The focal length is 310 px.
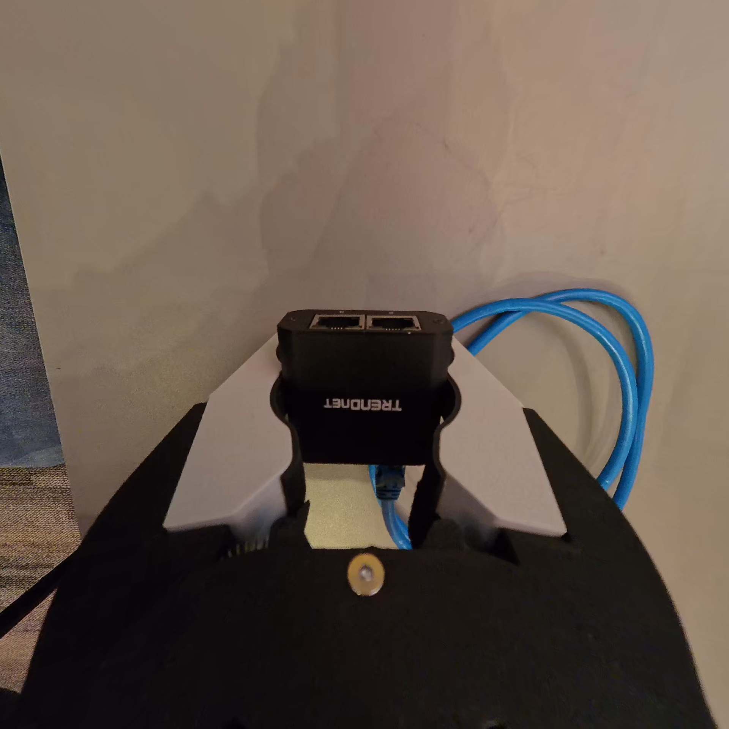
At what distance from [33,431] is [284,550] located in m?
0.28

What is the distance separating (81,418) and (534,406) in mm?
239

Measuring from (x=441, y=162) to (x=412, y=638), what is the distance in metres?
0.16

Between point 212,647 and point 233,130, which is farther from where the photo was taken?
point 233,130

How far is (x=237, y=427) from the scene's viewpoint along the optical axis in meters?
0.08

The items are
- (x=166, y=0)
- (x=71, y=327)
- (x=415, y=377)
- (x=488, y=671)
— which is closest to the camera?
(x=488, y=671)

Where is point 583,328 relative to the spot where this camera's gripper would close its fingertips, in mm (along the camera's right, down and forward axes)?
(113, -4, 6)

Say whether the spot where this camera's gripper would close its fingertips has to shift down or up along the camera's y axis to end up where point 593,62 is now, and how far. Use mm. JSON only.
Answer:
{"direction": "up", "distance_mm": 115}

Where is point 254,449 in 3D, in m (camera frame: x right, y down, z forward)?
(-0.027, 0.021, 0.076)

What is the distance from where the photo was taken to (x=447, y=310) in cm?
15.4

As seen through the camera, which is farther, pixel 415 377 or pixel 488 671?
pixel 415 377

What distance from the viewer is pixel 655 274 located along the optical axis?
154 mm

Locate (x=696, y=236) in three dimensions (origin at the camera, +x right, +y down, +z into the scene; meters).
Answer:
(0.163, -0.063, 0.150)

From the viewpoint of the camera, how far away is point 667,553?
195mm

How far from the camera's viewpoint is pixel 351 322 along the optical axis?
97 millimetres

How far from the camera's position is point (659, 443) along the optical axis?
0.18 meters

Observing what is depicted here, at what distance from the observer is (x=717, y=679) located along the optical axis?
0.22 metres

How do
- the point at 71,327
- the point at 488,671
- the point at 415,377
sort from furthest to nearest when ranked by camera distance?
1. the point at 71,327
2. the point at 415,377
3. the point at 488,671

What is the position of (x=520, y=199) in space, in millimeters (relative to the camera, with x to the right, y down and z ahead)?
(73, -77, 143)

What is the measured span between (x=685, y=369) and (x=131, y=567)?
245mm

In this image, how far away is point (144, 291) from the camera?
144 mm

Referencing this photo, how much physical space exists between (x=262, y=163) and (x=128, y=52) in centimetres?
6.3

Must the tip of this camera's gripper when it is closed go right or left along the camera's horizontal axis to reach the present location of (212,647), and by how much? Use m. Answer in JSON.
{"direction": "left", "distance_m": 0.021}

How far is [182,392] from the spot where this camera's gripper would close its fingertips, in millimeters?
98

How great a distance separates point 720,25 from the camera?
130mm

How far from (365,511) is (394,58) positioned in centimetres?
22.0
